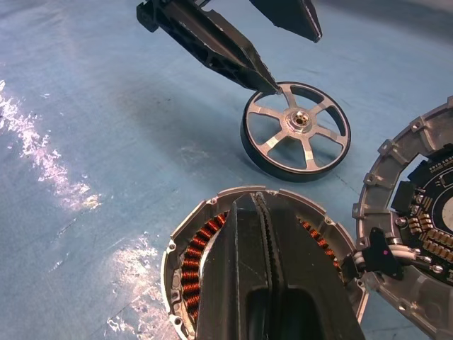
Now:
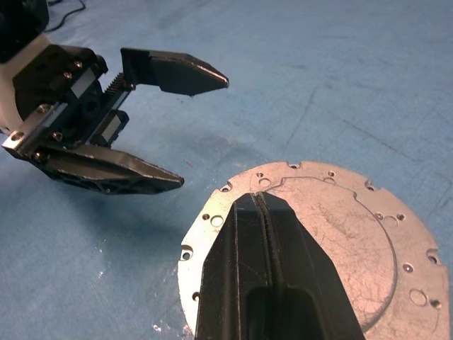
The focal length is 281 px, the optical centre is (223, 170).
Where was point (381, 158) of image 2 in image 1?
[333, 188]
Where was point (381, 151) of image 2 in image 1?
[334, 182]
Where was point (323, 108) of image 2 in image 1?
hidden
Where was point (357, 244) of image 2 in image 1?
hidden
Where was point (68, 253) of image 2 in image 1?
[20, 239]
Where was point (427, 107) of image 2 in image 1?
[374, 150]
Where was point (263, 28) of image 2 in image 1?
hidden
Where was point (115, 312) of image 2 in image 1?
[68, 305]
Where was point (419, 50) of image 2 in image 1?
[374, 99]
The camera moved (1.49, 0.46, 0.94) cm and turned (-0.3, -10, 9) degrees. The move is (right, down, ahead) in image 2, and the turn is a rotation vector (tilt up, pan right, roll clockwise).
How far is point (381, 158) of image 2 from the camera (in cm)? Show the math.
Same point in image 1: (333, 188)
Lens distortion: small
Corrected for the turn = (333, 188) rotated by (0.3, 10, -9) degrees = (396, 165)
Parallax in x = 396 - 381 = 15 px
Pixels from centre = 396 - 223 = 173 px
Depth = (focal length × move right - pixels from centre × move ahead) / parallax = (281 × 1.49 - 173 × 0.94) / 15 = (418.69 - 162.62) / 15 = 256.07 / 15 = 17.1 cm
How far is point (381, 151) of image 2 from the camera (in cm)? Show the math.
Same point in image 1: (334, 182)
Lens distortion: small
Corrected for the turn = (334, 182) rotated by (0.3, 10, -9) degrees = (396, 158)
Parallax in x = 396 - 381 = 15 px
Pixels from centre = 396 - 223 = 173 px
Depth = (focal length × move right - pixels from centre × move ahead) / parallax = (281 × 1.49 - 173 × 0.94) / 15 = (418.69 - 162.62) / 15 = 256.07 / 15 = 17.1 cm
